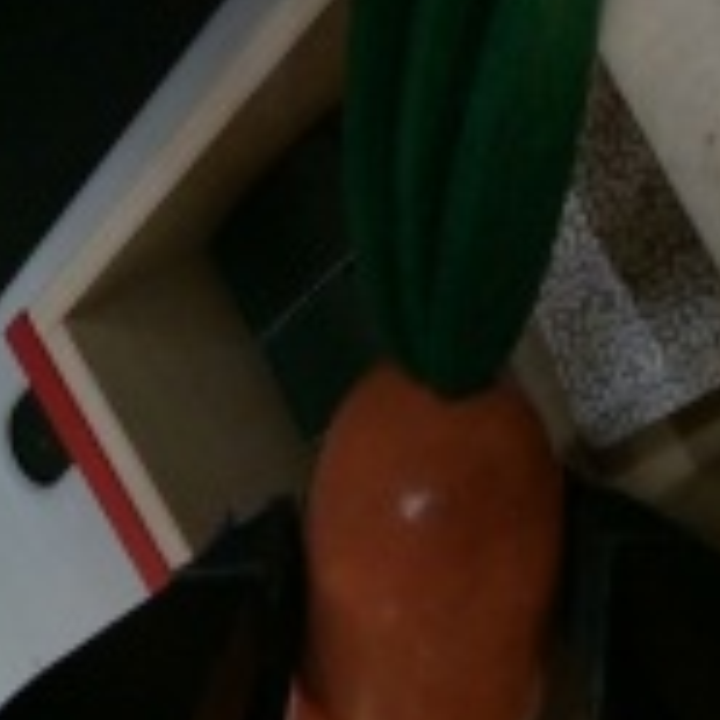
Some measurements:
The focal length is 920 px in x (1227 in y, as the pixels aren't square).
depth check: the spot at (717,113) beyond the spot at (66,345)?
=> No
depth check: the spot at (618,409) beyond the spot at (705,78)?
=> Yes
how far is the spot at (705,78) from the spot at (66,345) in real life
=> The distance is about 10.9 centimetres.
